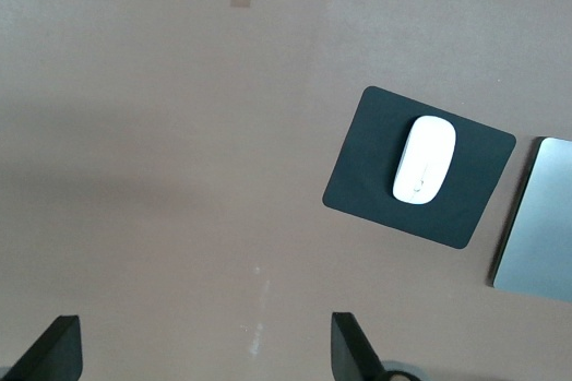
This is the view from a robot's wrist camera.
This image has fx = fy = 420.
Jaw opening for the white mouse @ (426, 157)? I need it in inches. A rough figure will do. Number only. 2
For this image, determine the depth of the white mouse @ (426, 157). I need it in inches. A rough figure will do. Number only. 20
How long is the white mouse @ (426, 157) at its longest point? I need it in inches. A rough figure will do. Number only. 4
